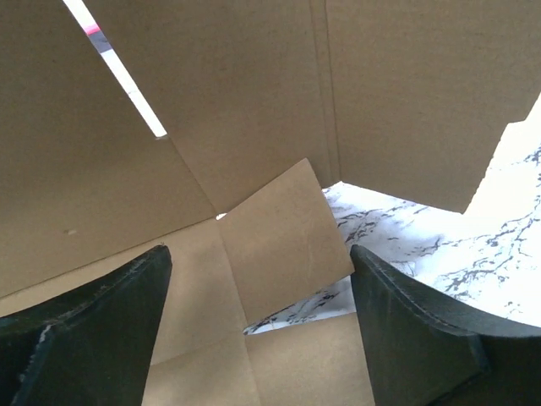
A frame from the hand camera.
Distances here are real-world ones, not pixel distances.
**Can you measure the point at x=422, y=40 to the point at x=166, y=390?**
around 162 millimetres

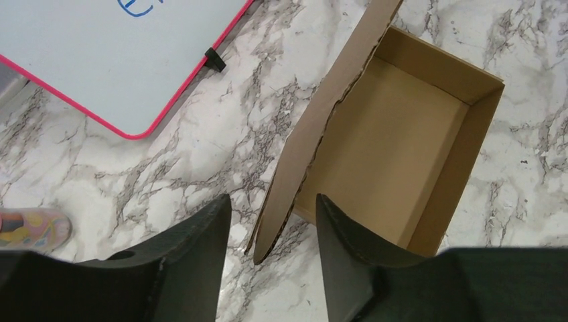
**Can you measure the point at x=61, y=131 to the point at x=178, y=64?**
around 182 millimetres

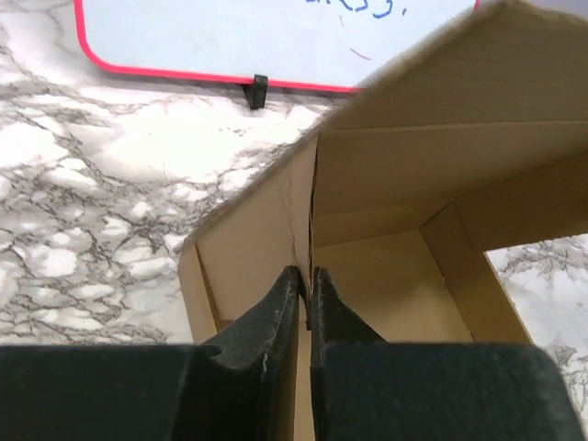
**Can you measure the point at x=7, y=43 to the point at x=254, y=344?**
around 392 millimetres

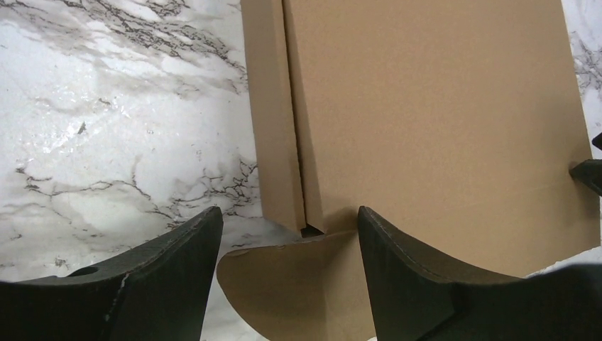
**Can you measure the point at x=56, y=261 to the point at x=520, y=62?**
around 328 millimetres

